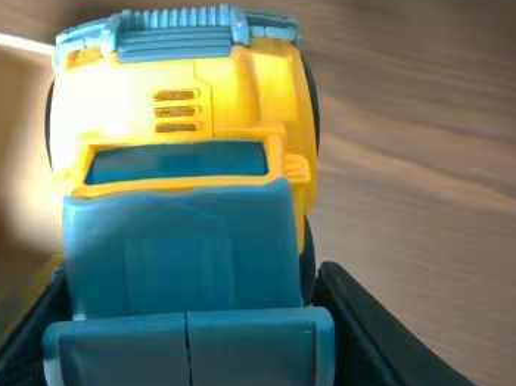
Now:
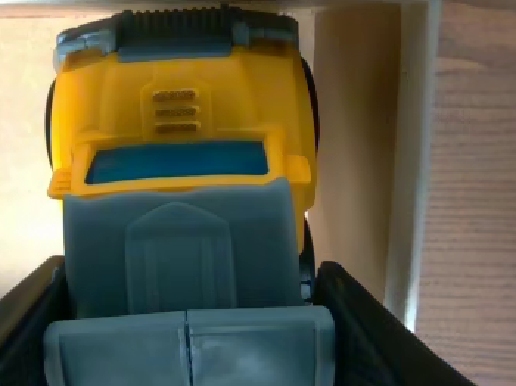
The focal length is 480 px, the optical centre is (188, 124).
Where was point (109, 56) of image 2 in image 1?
moved
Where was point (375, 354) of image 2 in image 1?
on the gripper
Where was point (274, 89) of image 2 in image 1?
moved
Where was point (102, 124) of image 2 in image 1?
moved
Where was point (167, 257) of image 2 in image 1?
moved
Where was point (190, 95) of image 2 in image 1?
moved
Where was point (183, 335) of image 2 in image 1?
moved
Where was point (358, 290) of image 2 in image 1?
on the gripper
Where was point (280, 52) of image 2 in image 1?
on the gripper
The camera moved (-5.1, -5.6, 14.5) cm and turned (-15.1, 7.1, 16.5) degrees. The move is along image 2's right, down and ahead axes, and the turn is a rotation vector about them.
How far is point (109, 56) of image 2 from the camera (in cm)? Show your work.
Match in image 1: it moved, so can't triangulate
Depth by eye ≈ 9.2 cm
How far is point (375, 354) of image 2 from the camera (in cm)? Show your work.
Match in image 1: it moves with the camera, so can't triangulate
Depth by eye ≈ 6.7 cm
